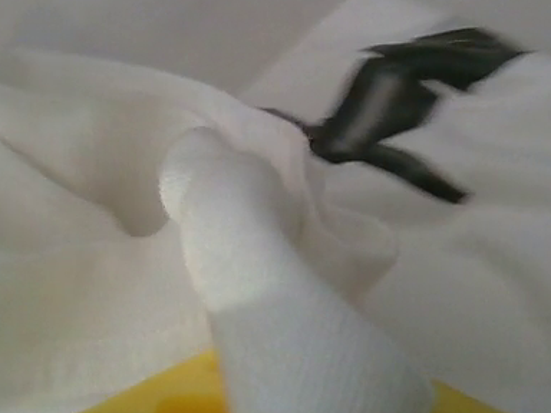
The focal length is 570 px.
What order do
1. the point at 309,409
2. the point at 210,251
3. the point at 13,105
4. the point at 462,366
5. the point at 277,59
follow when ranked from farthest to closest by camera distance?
the point at 277,59 → the point at 462,366 → the point at 13,105 → the point at 210,251 → the point at 309,409

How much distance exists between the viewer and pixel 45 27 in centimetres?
43.9

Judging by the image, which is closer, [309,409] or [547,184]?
[309,409]

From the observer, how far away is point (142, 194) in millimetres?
137

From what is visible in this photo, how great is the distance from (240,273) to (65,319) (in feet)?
0.218

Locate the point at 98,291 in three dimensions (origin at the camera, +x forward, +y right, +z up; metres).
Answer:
(0.126, -0.039, -0.019)

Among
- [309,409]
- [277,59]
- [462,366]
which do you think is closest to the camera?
[309,409]

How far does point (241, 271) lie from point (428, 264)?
0.140 metres

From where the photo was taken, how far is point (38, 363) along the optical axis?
0.124 m

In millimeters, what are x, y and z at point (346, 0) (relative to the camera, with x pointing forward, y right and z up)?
(281, 36, 105)

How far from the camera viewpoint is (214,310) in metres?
0.076

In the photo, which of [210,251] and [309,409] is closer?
[309,409]

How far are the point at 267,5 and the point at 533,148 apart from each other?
176 millimetres

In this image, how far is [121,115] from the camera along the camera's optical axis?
0.466 ft

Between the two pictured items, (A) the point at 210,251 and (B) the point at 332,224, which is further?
(B) the point at 332,224

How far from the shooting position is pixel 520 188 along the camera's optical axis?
0.193 metres

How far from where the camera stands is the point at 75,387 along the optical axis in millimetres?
122

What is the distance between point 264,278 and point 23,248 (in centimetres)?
8.3

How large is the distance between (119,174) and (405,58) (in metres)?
0.140

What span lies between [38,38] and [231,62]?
21.7 cm

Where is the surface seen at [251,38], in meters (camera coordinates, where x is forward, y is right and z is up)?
(0.306, -0.013, 0.093)

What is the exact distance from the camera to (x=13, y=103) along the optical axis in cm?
14.9

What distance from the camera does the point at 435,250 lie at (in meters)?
0.203
